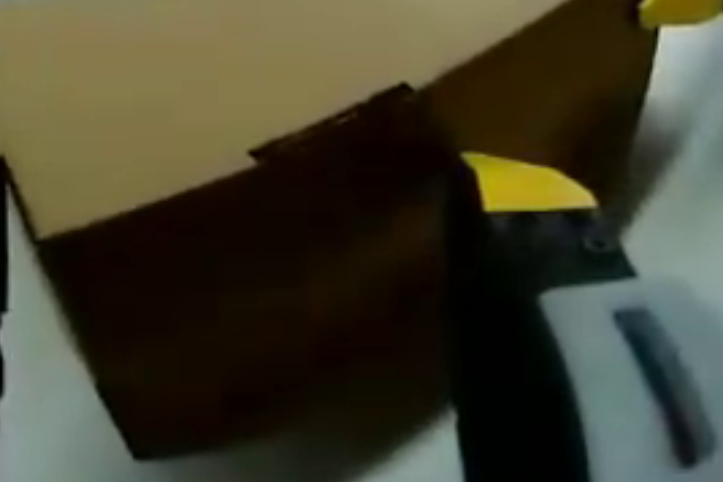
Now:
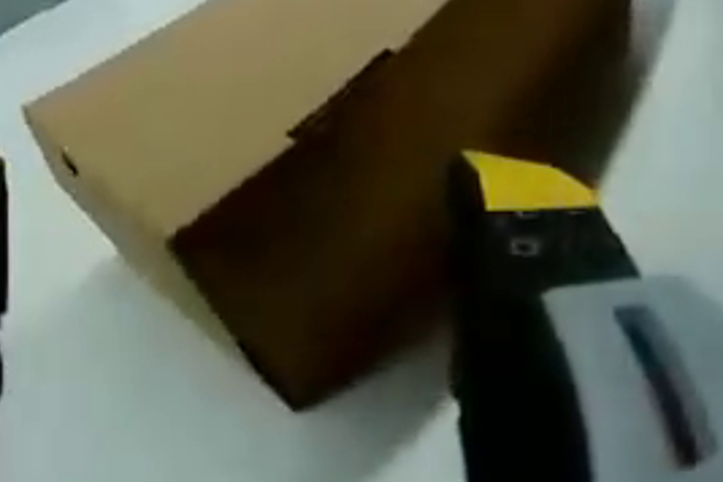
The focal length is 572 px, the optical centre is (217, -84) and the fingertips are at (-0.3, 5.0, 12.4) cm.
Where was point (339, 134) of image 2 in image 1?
[309, 171]
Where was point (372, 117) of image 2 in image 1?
[353, 162]
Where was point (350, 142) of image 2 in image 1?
[320, 181]
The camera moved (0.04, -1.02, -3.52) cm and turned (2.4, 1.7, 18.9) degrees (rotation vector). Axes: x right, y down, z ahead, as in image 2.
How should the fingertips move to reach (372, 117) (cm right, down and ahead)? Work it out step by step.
Same point in image 1: (353, 162)
Lens distortion: too large to triangulate
Estimated depth ≈ 14.6 cm
Right of the camera ≈ 4.2 cm
Down from the camera ≈ 5.5 cm
Offset = (right, down, depth) - fingertips = (4.2, 5.5, 14.6) - (-0.3, 5.0, 12.4) = (4.5, 0.5, 2.2) cm
Between the fingers? no
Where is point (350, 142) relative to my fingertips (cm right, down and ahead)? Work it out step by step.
Same point in image 1: (320, 181)
Lens distortion: too large to triangulate
Estimated depth ≈ 14.0 cm
Right of the camera ≈ 3.5 cm
Down from the camera ≈ 6.0 cm
Offset = (right, down, depth) - fingertips = (3.5, 6.0, 14.0) - (-0.3, 5.0, 12.4) = (3.8, 1.0, 1.6) cm
Between the fingers? no
